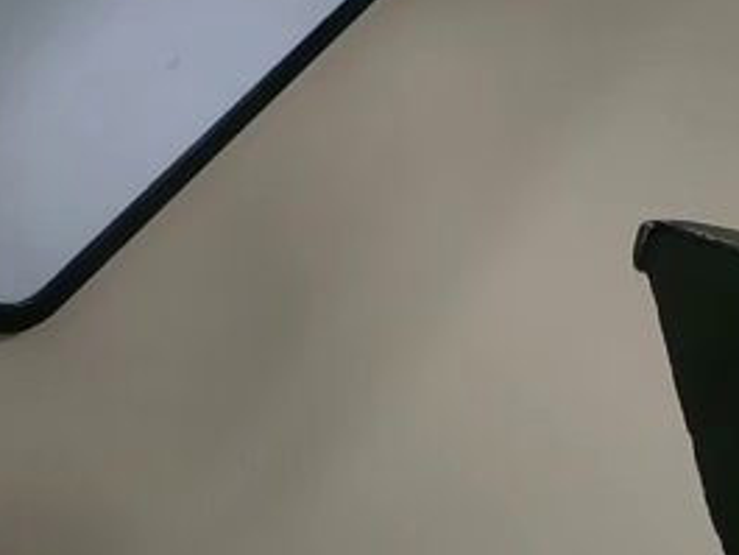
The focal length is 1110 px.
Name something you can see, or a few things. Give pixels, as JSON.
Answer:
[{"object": "beige worktop", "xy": [475, 244]}]

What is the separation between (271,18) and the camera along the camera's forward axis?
7.69 inches

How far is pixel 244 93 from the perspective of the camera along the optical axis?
194mm

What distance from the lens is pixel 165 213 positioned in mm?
191

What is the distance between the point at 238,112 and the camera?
19.4 centimetres

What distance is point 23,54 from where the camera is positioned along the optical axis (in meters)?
0.16

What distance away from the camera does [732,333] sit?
96 mm
